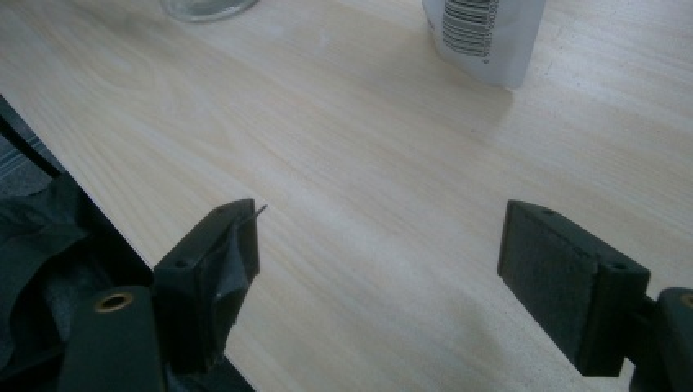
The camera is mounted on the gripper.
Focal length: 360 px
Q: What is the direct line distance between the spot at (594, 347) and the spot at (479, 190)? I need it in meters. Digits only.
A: 0.086
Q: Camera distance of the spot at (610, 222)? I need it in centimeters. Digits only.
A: 13.2
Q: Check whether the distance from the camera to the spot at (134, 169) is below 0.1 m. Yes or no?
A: No.
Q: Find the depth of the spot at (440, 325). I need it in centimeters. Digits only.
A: 12.0
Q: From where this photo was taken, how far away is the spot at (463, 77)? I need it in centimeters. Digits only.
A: 18.8
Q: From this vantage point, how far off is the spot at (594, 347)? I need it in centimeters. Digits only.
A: 6.8
